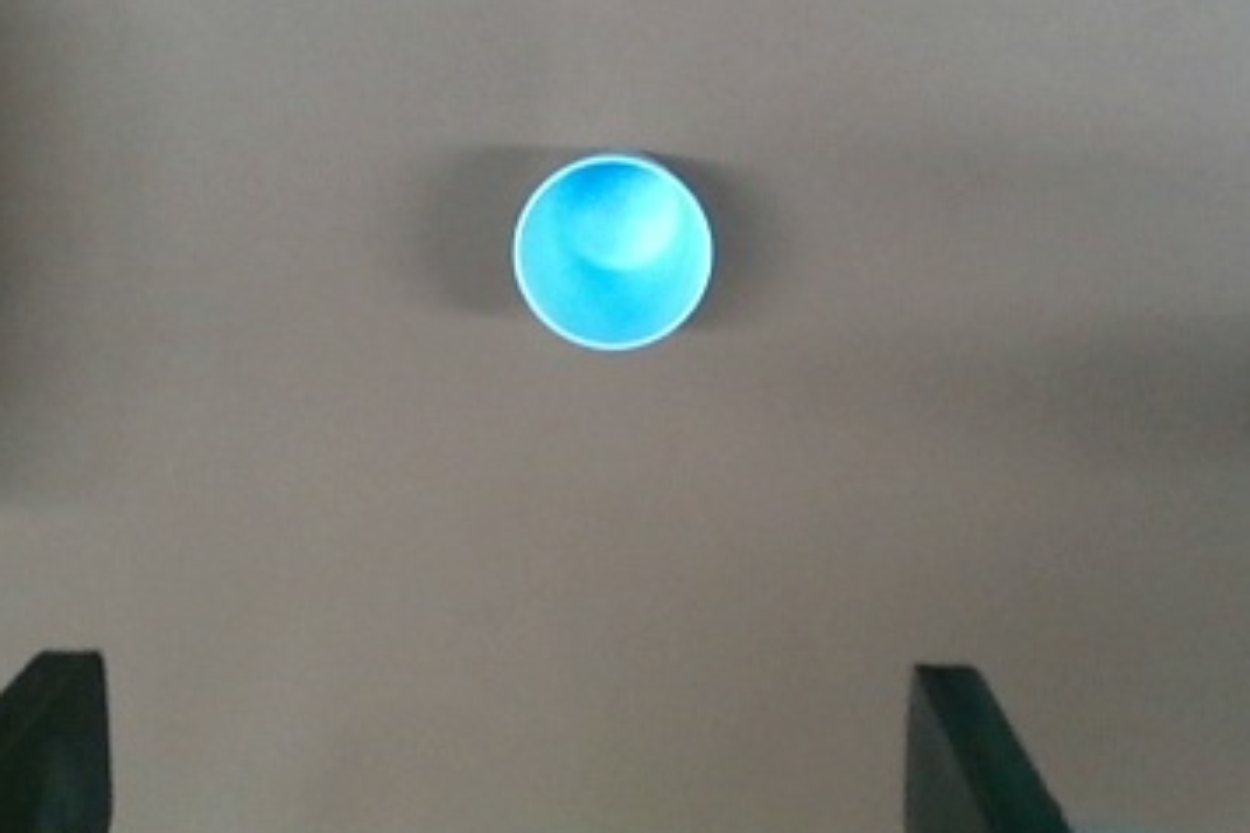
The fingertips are 45 cm off the table.
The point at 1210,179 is 0 cm above the table.
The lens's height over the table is 60 cm.
